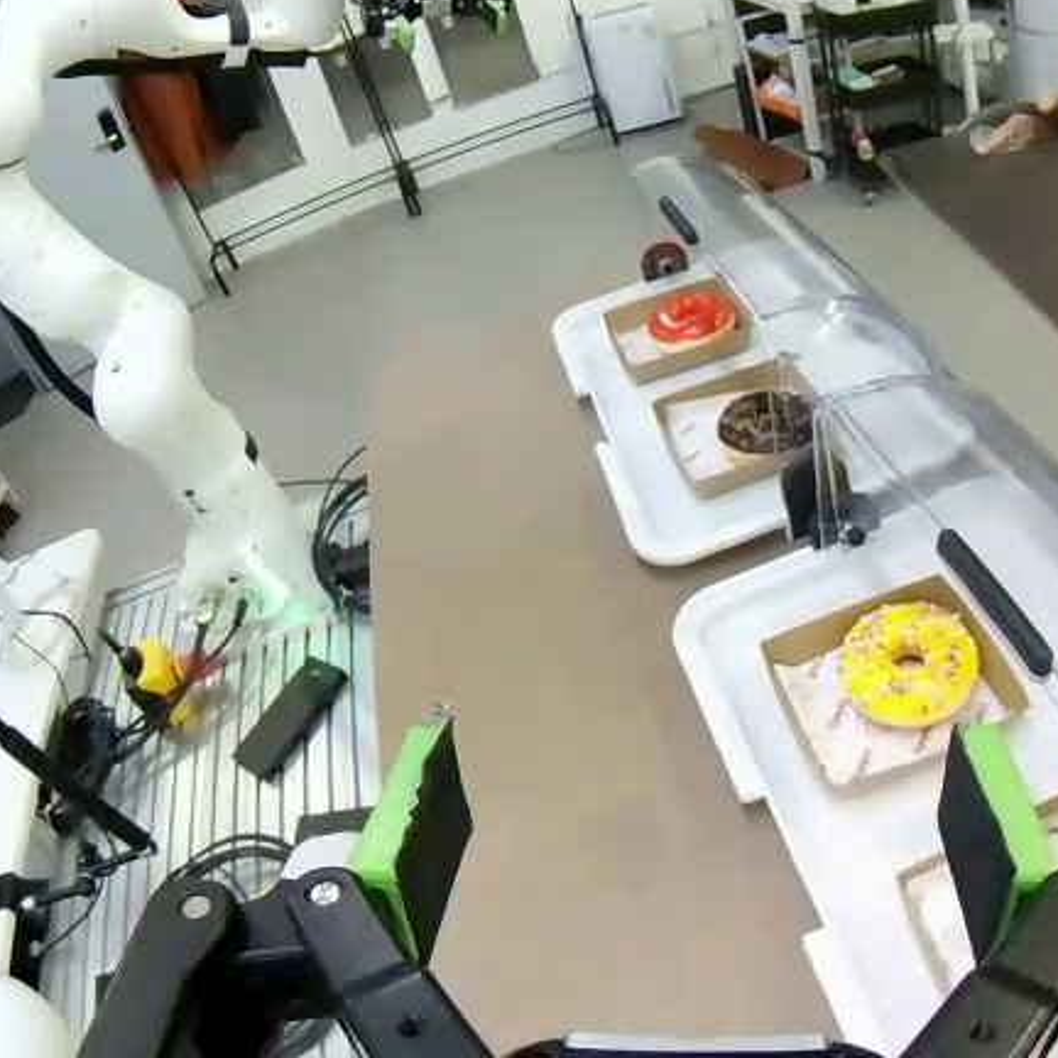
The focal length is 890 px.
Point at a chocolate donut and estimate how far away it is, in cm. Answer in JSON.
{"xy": [767, 422], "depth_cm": 78.2}
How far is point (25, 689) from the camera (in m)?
0.913
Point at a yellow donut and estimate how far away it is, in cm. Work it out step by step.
Location: (909, 655)
Endpoints: (841, 666), (978, 666)
Size in pixels = 978 - 841 = 137 px
Actual size ≈ 9.3 cm
Distance from the camera = focal length * actual size / size in pixels = 890 * 9.3 / 137 = 60.4 cm
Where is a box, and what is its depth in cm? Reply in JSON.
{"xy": [625, 322], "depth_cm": 101.1}
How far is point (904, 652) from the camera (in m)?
0.591
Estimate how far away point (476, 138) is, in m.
4.081
